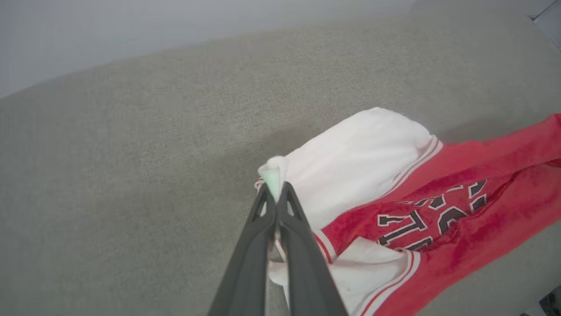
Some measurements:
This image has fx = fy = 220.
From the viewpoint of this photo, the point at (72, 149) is 0.25 m away.
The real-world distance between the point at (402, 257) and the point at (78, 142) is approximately 0.40 m.
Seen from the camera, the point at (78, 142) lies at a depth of 0.26 m.
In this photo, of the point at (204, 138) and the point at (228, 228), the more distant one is the point at (204, 138).
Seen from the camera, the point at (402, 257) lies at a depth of 0.22 m.
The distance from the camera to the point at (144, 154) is 0.25 m.
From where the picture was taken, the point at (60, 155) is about 0.25 m away.
